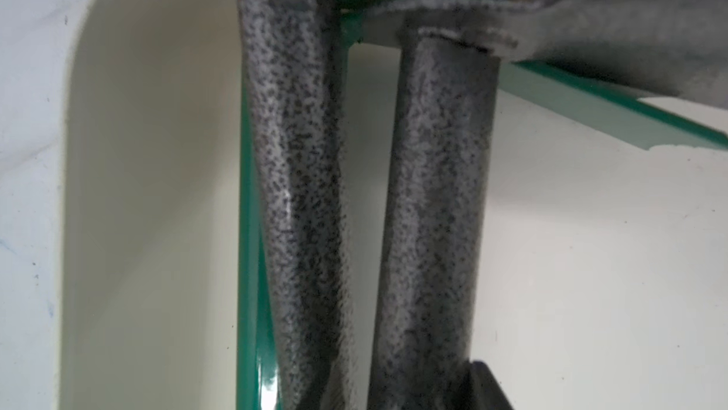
Operator: Find the left/right offset of the boxed grey hoe at (433, 199) relative to the tips of the gripper. Answer in a sentence.
Robot: The lateral offset of the boxed grey hoe at (433, 199) from the gripper fingertips is 1.0 centimetres to the right.
Operator: How much up or down, in tool terms, separates the jaws' aim from the boxed grey hoe at (433, 199)? Answer in a sentence.
Robot: Looking through the wrist camera, the vertical separation between the gripper's forward line and the boxed grey hoe at (433, 199) is 4.5 centimetres up.
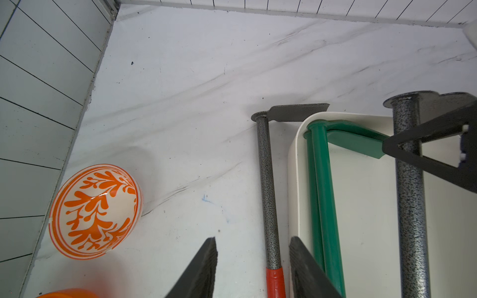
Operator: Find the left/right offset of the patterned bowl at (95, 211) relative to the tips of the gripper. Answer in a sentence.
Robot: The lateral offset of the patterned bowl at (95, 211) from the gripper fingertips is 22.8 centimetres to the left.
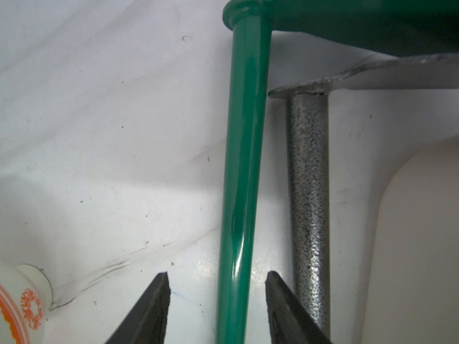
Operator: Find the left/right offset of the grey speckled hoe at (307, 174) relative to the tips of the gripper. Answer in a sentence.
Robot: The lateral offset of the grey speckled hoe at (307, 174) from the gripper fingertips is 5.5 centimetres to the right.
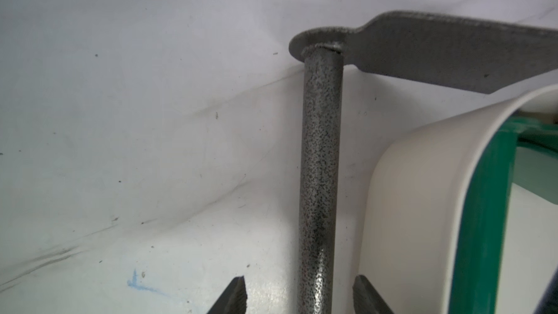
Operator: Find the left/right offset of the speckled grey metal hoe at (318, 173) relative to the tips of the gripper. Answer in a sentence.
Robot: The lateral offset of the speckled grey metal hoe at (318, 173) from the gripper fingertips is 1.6 centimetres to the right.
